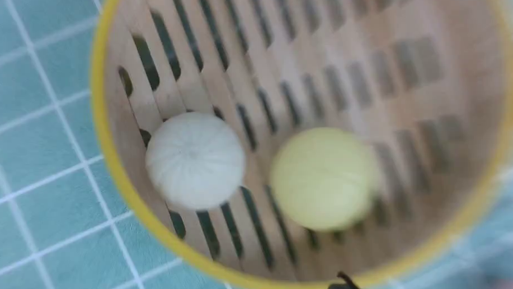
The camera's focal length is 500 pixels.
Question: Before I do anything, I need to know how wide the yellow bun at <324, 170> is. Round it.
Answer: About 6 centimeters across.

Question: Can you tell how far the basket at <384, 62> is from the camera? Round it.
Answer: It's 31 centimeters away.

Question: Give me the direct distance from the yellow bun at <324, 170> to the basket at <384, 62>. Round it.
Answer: Somewhere around 9 centimeters.

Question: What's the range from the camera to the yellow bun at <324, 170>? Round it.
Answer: Somewhere near 27 centimeters.

